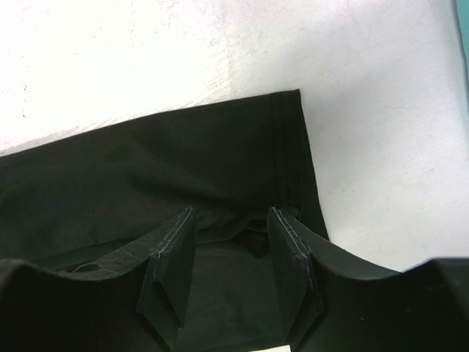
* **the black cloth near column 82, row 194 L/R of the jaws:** left
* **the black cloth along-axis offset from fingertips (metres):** 0.042
